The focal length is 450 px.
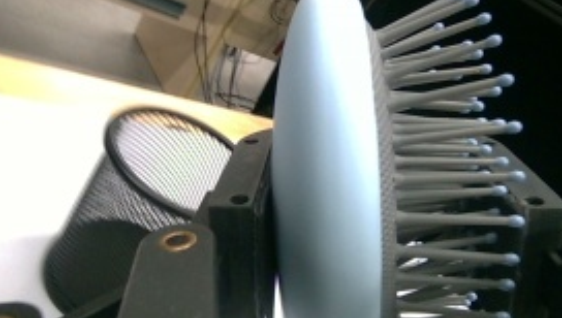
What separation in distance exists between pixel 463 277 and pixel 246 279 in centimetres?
4.0

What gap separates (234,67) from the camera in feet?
5.820

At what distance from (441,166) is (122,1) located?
1.505m

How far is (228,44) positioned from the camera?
167.2cm

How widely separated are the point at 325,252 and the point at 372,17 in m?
1.454

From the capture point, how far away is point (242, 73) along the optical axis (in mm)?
1825

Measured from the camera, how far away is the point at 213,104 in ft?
5.973

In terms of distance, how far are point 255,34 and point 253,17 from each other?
0.239ft

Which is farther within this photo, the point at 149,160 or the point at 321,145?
the point at 149,160

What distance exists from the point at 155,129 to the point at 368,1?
4.083 ft

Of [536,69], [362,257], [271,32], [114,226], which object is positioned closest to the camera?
[362,257]

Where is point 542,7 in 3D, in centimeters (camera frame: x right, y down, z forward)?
(67.0, -38.9, 107.6)

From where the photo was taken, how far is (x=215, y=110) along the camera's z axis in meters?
0.570

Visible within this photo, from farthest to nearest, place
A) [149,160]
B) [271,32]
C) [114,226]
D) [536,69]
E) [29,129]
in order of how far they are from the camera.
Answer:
[271,32], [536,69], [29,129], [149,160], [114,226]

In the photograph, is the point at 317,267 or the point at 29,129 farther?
the point at 29,129

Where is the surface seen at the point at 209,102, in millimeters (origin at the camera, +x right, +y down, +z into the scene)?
(-278, -227, 1802)

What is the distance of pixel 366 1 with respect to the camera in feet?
4.467

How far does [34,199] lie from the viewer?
0.294 metres

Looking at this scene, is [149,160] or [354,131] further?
[149,160]

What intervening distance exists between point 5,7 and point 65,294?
5.773 ft

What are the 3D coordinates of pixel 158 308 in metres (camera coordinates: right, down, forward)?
(-0.016, 0.019, 0.059)

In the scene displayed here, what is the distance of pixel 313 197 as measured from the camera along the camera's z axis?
7.3 centimetres

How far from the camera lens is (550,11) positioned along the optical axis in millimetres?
1058
